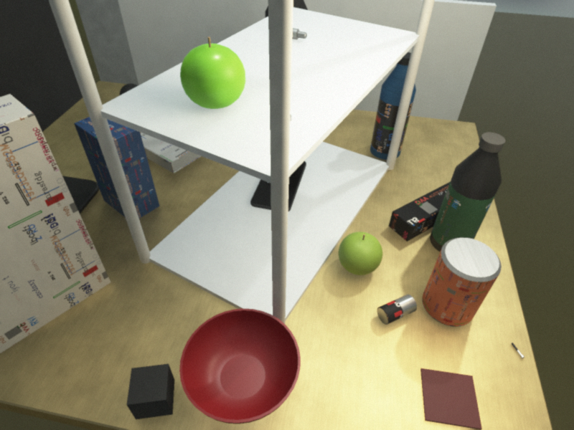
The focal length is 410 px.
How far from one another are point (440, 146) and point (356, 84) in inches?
17.66

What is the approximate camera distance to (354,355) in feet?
1.79

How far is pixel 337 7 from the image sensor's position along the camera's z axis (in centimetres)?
105.3

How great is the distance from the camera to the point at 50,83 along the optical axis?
2.368 ft

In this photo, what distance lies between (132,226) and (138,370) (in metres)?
0.21

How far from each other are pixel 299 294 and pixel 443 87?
824 millimetres

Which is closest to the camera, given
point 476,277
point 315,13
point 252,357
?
point 476,277

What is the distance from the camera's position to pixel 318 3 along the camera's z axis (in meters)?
1.05

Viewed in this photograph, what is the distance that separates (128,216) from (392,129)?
518mm

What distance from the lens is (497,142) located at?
1.793ft

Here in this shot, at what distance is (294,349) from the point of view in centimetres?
50.6

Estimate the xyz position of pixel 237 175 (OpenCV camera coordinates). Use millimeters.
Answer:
(-97, -76, 802)

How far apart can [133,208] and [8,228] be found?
152mm

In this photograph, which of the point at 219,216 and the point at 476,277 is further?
the point at 219,216

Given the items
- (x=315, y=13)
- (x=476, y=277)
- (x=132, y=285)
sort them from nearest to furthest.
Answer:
1. (x=476, y=277)
2. (x=132, y=285)
3. (x=315, y=13)

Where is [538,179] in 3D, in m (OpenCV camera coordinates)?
(1.437, -0.203, 2.357)

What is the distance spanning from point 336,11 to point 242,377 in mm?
926

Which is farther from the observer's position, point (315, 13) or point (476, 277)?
point (315, 13)

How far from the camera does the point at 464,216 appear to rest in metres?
0.61

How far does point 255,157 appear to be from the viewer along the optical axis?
41.0 centimetres

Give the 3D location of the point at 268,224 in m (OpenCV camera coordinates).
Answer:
(-0.031, 0.017, 0.706)

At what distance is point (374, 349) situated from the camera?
0.55 m
